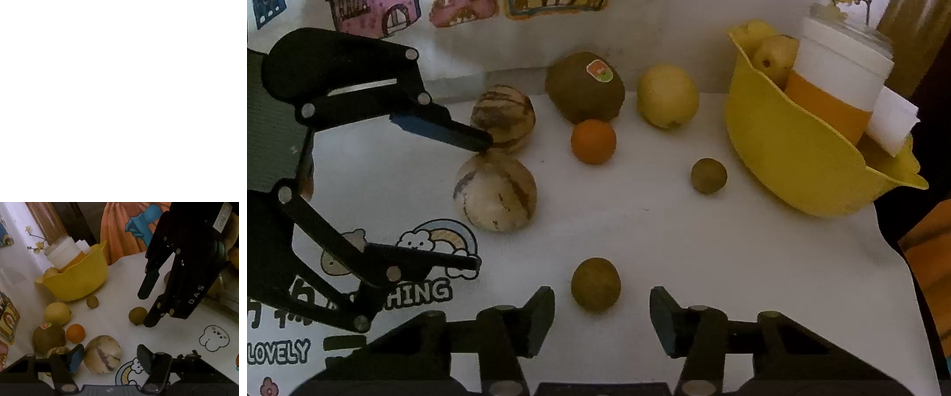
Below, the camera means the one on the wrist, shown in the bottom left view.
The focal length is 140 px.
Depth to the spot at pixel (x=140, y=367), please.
15.4 cm
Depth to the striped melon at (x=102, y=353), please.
14.8 cm
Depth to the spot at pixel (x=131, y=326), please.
21.8 cm
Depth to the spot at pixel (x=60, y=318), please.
27.5 cm
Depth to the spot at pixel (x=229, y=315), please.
15.7 cm
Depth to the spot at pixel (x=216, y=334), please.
14.6 cm
